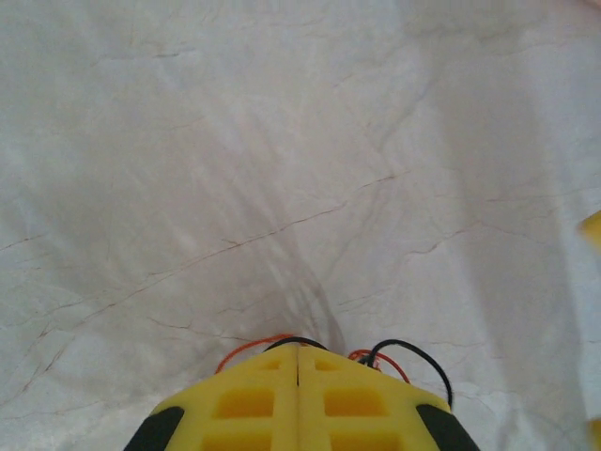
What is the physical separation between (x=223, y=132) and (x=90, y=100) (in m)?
0.049

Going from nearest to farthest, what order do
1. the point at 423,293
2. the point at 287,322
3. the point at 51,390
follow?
the point at 51,390 → the point at 287,322 → the point at 423,293

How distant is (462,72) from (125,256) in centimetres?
21.9

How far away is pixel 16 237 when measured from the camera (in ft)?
0.394

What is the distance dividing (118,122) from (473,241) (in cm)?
21.7

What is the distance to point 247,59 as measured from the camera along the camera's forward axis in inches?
6.20

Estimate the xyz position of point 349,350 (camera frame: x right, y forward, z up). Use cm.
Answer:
(2.9, 19.3, -6.5)

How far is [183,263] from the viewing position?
5.83 inches

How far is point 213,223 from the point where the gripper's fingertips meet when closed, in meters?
0.079

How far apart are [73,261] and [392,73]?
0.177 metres

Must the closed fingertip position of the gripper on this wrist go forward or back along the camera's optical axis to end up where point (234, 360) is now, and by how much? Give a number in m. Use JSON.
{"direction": "forward", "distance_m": 0.068}

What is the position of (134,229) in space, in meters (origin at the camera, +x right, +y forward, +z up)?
(-0.060, 0.138, -0.001)

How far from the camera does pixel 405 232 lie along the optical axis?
21.0 cm

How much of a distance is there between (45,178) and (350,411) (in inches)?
4.73

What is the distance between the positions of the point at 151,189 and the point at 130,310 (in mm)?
47

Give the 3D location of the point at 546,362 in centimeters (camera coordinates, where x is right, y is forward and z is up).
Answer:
(20.5, 29.7, -11.0)

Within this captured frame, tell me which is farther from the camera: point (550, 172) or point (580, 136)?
point (580, 136)

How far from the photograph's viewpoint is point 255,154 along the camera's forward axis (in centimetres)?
16.2

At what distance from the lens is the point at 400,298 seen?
0.690 feet

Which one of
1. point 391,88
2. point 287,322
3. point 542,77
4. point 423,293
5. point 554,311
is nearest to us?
point 287,322

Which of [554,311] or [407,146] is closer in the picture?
[407,146]

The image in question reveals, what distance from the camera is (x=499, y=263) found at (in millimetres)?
258

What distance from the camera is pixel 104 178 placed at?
13.2 centimetres

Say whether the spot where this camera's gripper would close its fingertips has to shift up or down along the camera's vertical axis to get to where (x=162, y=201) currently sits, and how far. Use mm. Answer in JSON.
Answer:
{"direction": "up", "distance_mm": 45}

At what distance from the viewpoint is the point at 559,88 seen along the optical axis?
288mm

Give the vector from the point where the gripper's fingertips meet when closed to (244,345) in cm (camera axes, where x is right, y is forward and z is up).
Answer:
(-2.3, 7.0, -1.7)

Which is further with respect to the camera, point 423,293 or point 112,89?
point 423,293
